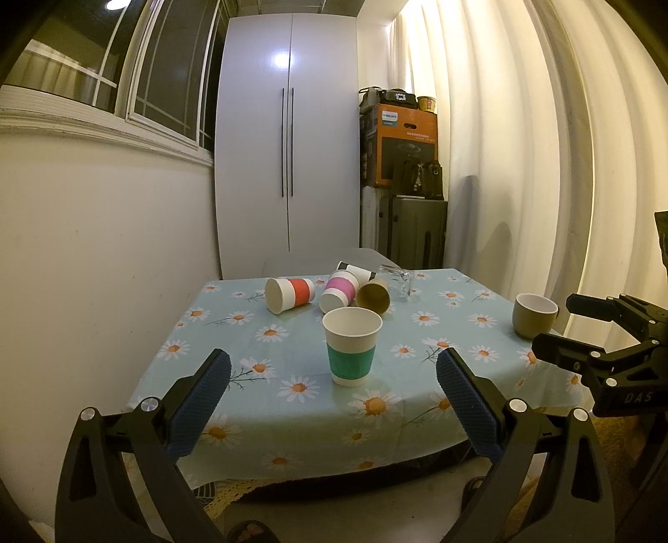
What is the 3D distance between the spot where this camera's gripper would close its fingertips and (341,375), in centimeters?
21.0

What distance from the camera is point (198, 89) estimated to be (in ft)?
3.57

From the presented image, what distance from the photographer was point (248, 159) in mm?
1516

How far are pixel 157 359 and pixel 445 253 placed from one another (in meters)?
1.41

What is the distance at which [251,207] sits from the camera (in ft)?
5.35

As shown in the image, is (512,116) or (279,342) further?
(512,116)

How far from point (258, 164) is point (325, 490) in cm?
173.7

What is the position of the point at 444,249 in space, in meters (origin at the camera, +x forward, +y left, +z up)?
(1.375, -0.618, 0.177)

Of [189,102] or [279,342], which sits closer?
[279,342]

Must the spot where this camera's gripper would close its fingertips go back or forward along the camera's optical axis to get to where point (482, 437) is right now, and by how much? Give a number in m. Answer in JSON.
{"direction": "back", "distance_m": 0.065}

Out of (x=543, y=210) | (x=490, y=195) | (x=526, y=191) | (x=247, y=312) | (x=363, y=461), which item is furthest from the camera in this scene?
(x=490, y=195)

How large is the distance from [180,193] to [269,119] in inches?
32.12

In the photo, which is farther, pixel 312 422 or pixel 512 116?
pixel 512 116

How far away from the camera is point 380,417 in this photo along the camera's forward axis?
0.29 m

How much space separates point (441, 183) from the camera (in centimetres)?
136.0

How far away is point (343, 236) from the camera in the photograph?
181.4 cm

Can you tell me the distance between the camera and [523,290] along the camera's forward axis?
90.8 cm

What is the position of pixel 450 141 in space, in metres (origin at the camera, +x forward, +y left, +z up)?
(1.188, -0.635, 0.770)

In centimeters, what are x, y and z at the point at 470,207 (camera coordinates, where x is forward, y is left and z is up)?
(116.3, -69.1, 37.2)

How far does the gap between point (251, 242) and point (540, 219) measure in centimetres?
167.9

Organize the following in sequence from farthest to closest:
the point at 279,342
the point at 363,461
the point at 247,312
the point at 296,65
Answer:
the point at 296,65, the point at 247,312, the point at 279,342, the point at 363,461

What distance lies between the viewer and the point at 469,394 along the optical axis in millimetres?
79

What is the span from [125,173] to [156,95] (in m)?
0.47

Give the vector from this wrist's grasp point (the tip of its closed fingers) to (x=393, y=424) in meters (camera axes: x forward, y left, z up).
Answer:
(0.166, -0.075, -0.155)

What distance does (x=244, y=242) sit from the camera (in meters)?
1.70

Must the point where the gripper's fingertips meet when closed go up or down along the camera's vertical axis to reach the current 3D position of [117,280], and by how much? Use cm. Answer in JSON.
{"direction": "up", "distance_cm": 3.3}

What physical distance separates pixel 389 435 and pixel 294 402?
13.8 centimetres
